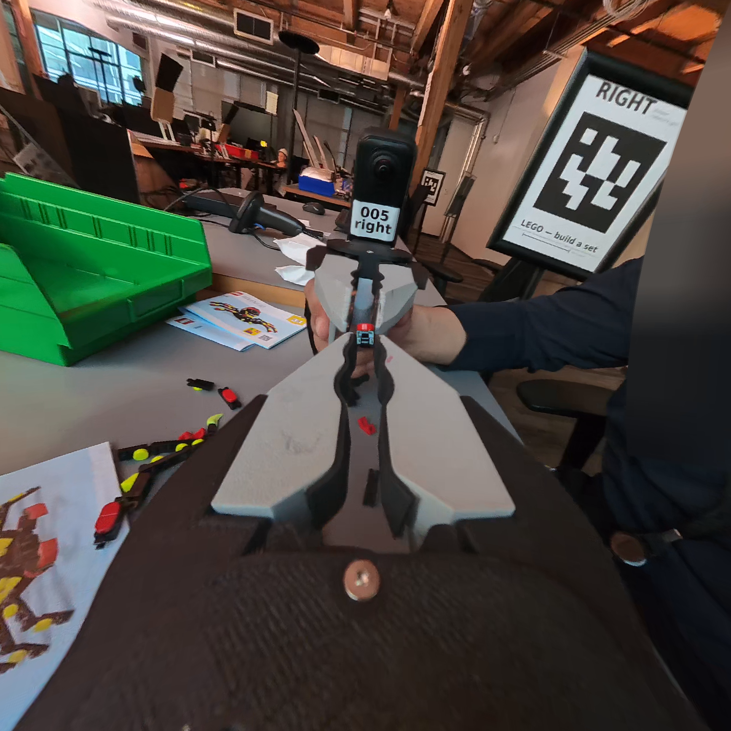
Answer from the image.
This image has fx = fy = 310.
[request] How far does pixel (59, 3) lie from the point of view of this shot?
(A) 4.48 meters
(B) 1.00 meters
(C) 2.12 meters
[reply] (A) 4.48 meters
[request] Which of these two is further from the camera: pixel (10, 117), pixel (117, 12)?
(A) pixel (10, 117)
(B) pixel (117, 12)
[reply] (B) pixel (117, 12)
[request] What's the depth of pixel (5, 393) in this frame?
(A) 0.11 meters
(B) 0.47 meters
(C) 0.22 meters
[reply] (C) 0.22 meters
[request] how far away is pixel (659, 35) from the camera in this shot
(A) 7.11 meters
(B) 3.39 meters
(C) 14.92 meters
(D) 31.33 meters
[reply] (B) 3.39 meters
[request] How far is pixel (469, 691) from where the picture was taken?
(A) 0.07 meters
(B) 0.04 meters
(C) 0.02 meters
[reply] (B) 0.04 meters
